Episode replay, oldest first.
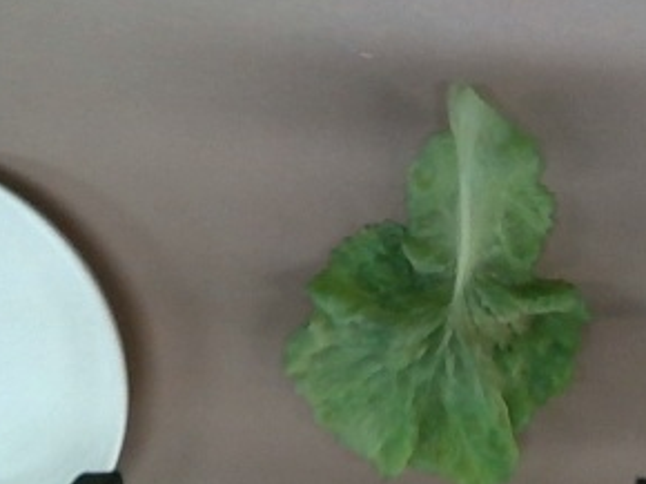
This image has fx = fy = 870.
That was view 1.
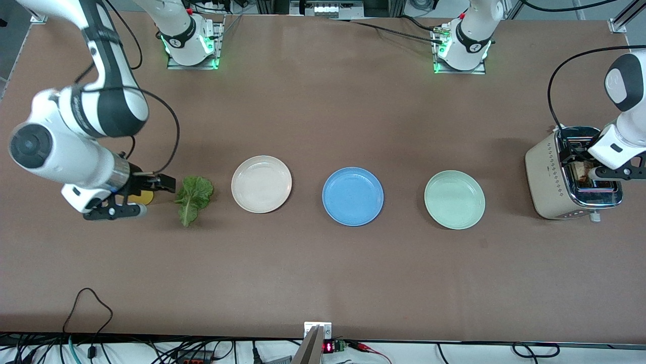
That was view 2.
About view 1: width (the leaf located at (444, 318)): 11.1cm.
